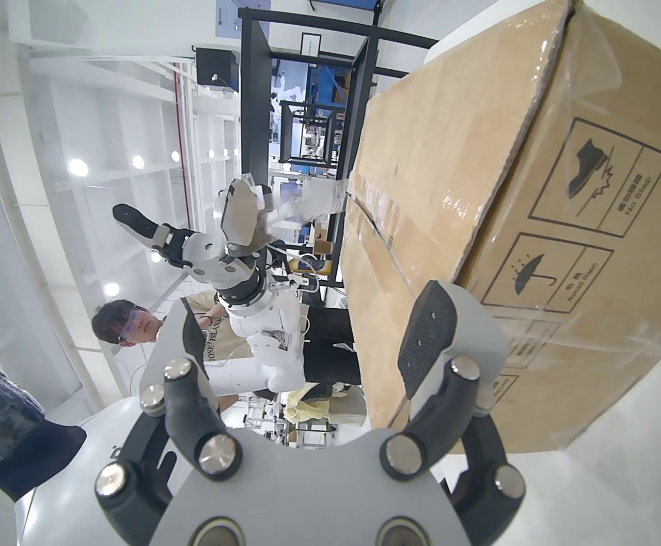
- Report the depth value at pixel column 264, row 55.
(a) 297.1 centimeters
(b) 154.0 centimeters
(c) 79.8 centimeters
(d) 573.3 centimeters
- (c) 79.8 centimeters
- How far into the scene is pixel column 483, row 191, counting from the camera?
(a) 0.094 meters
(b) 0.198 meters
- (a) 0.094 meters
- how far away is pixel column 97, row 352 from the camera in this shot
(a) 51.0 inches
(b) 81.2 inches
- (b) 81.2 inches
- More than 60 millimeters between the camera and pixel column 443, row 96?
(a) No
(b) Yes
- (b) Yes
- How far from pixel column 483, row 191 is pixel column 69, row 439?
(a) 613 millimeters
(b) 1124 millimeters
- (a) 613 millimeters
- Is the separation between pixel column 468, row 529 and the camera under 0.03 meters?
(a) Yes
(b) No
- (b) No
